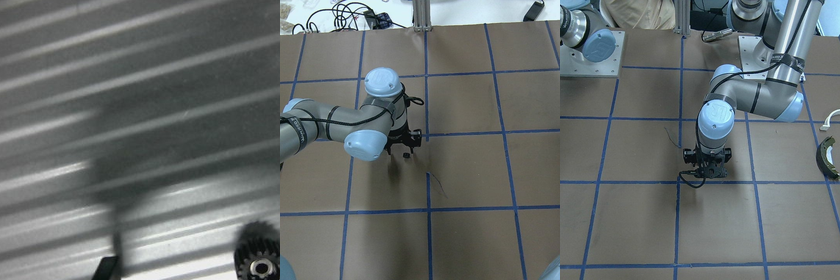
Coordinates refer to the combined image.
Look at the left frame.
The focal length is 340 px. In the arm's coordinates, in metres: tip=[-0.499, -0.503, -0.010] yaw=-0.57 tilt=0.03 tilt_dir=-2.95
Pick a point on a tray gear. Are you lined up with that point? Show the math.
Tray gear: at (262, 267)
Going straight down, the gripper lands at: (209, 267)
Gap right in the picture ≈ 0.022 m
Gap up in the picture ≈ 0.009 m
Picture right, in the arm's axes = (cos(yaw), sin(yaw)) = (cos(-0.57), sin(-0.57)) = (0.842, -0.540)
Picture up, in the arm's axes = (-sin(yaw), cos(yaw)) = (0.540, 0.842)
Move = gap right × picture right + gap up × picture up = 0.022 × (0.842, -0.540) + 0.009 × (0.540, 0.842) = (0.023, -0.004) m
New position = tip + move = (-0.499, -0.503) + (0.023, -0.004) = (-0.476, -0.507) m
Length of the move = √(0.023² + (-0.004)²) = 0.023 m
Lined up (within 0.02 m)? 0.023 ≥ 0.02, so no
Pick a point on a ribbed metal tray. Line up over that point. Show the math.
Ribbed metal tray: at (169, 78)
Going straight down, the gripper lands at: (209, 267)
Gap right in the picture ≈ -0.015 m
Gap up in the picture ≈ 0.087 m
Picture right, in the arm's axes = (cos(yaw), sin(yaw)) = (cos(-0.57), sin(-0.57)) = (0.842, -0.540)
Picture up, in the arm's axes = (-sin(yaw), cos(yaw)) = (0.540, 0.842)
Move = gap right × picture right + gap up × picture up = -0.015 × (0.842, -0.540) + 0.087 × (0.540, 0.842) = (0.034, 0.081) m
New position = tip + move = (-0.499, -0.503) + (0.034, 0.081) = (-0.465, -0.422) m
Length of the move = √(0.034² + 0.081²) = 0.088 m
Lined up before moving (within 0.02 m)? 0.088 ≥ 0.02, so no
